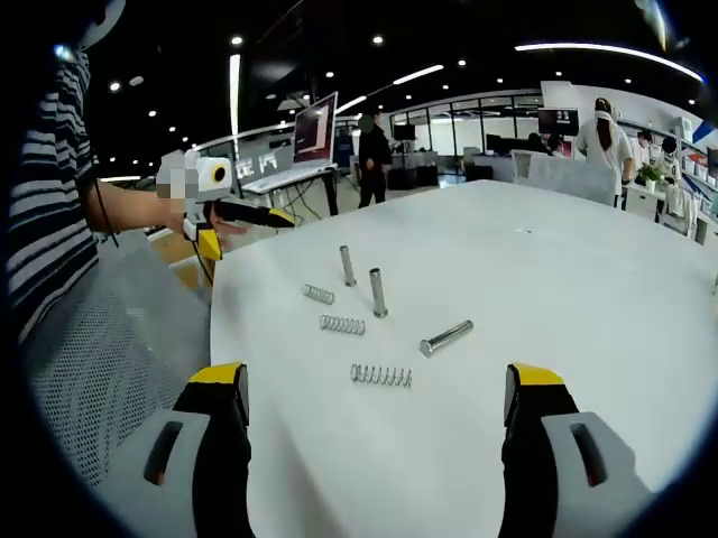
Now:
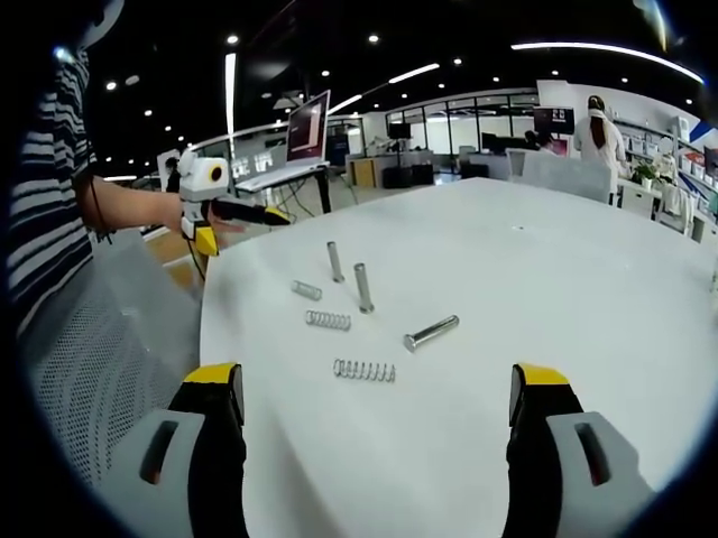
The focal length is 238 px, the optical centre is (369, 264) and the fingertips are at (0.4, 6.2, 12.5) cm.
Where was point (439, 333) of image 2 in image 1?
[454, 337]
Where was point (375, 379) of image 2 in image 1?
[392, 384]
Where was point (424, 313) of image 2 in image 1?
[438, 315]
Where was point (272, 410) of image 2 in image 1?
[277, 411]
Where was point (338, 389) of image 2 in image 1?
[349, 393]
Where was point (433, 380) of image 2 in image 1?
[449, 384]
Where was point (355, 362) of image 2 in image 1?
[372, 367]
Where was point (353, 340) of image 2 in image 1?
[368, 344]
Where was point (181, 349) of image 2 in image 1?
[190, 351]
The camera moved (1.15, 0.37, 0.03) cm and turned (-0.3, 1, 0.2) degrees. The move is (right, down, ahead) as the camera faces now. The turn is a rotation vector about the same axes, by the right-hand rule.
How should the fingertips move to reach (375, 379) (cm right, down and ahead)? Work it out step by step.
Same point in image 1: (392, 384)
Lens distortion: too large to triangulate
Estimated depth ≈ 18.2 cm
Right of the camera ≈ 0.5 cm
Down from the camera ≈ 9.6 cm
Offset = (right, down, depth) - fingertips = (0.5, 9.6, 18.2) - (0.4, 6.2, 12.5) = (0.1, 3.4, 5.7) cm
Between the fingers? no
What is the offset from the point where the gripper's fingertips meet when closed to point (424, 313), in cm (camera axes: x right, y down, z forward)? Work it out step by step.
Same point in image 1: (438, 315)
Lens distortion: too large to triangulate
Estimated depth ≈ 25.1 cm
Right of the camera ≈ 6.0 cm
Down from the camera ≈ 5.3 cm
Offset = (right, down, depth) - fingertips = (6.0, 5.3, 25.1) - (0.4, 6.2, 12.5) = (5.6, -0.9, 12.6) cm
Between the fingers? no
